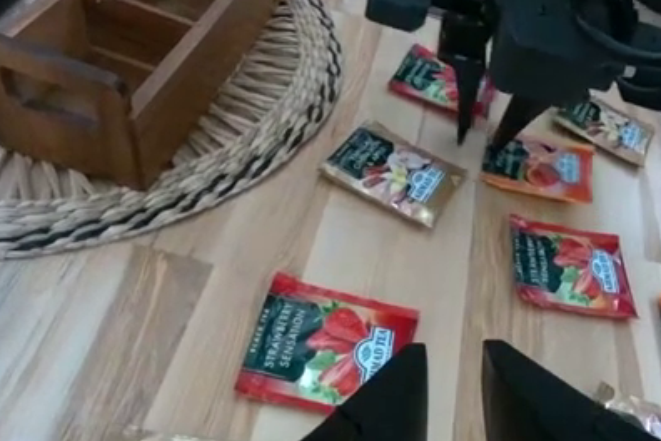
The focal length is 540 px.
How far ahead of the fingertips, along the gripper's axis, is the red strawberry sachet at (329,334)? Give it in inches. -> About 5.5 inches.
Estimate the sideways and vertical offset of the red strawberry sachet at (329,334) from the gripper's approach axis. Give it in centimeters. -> 4.9 centimeters to the left, 6.1 centimeters down.
